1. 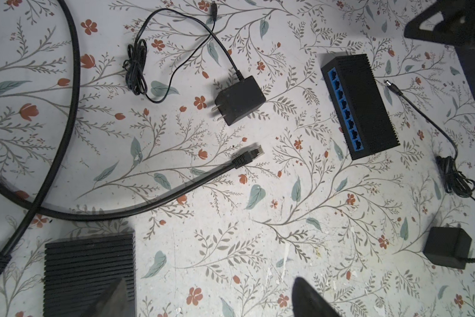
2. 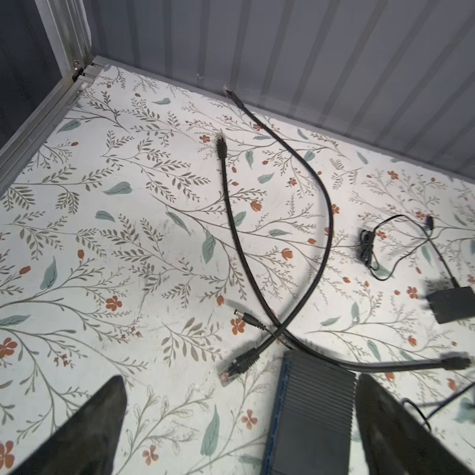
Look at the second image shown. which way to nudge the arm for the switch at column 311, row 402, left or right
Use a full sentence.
To bring the tool in line with the switch at column 311, row 402, nudge it right.
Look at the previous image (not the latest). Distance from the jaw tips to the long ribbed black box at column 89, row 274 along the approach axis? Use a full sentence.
For the fingertips to be even with the long ribbed black box at column 89, row 274, the arm must advance 5.4 centimeters.
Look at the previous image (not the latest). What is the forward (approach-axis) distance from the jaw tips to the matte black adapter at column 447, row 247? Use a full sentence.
Along the tool axis, the matte black adapter at column 447, row 247 sits beyond the tool tip by 15.9 centimeters.
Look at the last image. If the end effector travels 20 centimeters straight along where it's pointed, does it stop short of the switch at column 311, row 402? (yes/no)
no
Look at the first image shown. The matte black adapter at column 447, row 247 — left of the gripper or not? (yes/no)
no
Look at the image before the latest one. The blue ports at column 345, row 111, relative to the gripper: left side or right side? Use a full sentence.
Aligning the TCP with the blue ports at column 345, row 111 requires a shift to the right.
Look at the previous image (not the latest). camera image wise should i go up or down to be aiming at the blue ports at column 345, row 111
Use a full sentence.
In the wrist camera image, pointing straight at the blue ports at column 345, row 111 requires the gripper to move up.
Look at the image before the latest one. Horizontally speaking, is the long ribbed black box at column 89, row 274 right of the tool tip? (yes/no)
no
